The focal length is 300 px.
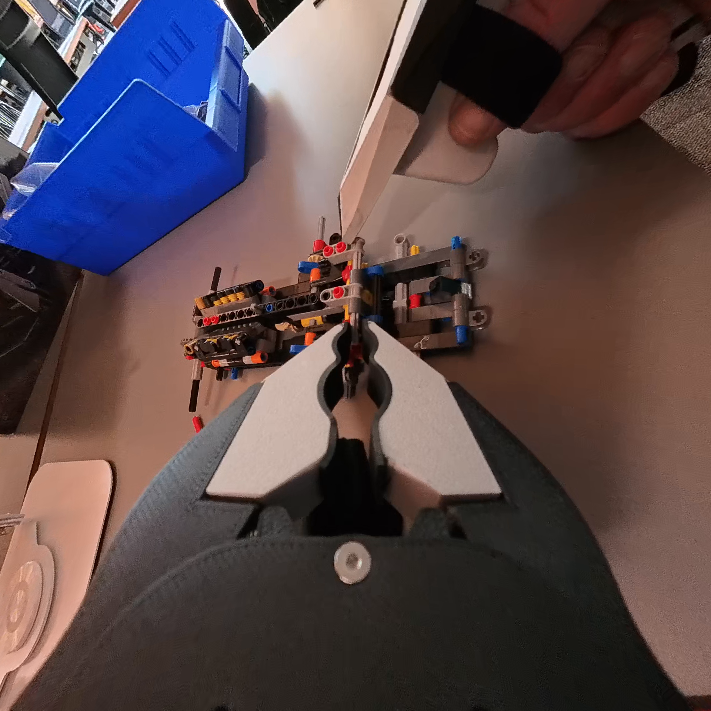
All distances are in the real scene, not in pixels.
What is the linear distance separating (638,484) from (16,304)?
25.42 inches

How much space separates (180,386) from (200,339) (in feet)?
0.27

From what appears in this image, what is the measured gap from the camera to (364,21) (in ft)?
0.95

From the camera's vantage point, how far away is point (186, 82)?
1.233 feet

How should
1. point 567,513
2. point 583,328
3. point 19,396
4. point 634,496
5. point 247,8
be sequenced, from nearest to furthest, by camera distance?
1. point 567,513
2. point 634,496
3. point 583,328
4. point 19,396
5. point 247,8

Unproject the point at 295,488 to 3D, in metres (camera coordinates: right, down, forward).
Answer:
(-0.013, 0.029, 0.066)

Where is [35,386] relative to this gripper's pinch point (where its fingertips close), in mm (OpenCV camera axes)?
(-446, 58, 263)

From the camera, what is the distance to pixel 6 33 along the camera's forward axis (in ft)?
4.42

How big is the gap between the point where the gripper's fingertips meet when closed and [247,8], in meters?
1.67

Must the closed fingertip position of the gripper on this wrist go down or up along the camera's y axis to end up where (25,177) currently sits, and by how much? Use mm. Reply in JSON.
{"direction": "up", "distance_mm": 177}

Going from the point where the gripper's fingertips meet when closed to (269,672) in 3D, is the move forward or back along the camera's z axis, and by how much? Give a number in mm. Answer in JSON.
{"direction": "back", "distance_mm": 113}

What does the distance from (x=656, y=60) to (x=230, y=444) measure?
0.20 m

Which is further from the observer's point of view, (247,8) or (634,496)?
(247,8)

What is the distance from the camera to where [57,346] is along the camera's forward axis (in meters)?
0.42

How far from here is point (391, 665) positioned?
3.9cm

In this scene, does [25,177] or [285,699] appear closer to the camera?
[285,699]

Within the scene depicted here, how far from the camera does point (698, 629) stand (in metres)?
0.09

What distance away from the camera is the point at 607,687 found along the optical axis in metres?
0.04

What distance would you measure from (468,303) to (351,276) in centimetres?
5.9

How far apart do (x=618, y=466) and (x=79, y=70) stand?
3.82m

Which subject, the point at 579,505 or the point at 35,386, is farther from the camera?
the point at 35,386

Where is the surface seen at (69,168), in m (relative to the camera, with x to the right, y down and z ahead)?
(-0.254, -0.166, 0.265)

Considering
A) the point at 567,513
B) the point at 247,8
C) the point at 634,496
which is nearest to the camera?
the point at 567,513

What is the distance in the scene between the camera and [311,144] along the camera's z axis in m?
0.27

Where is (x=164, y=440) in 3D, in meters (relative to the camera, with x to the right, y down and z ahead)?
(-0.155, 0.069, 0.243)

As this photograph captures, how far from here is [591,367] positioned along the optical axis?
0.12 m

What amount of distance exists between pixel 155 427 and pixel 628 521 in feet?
1.00
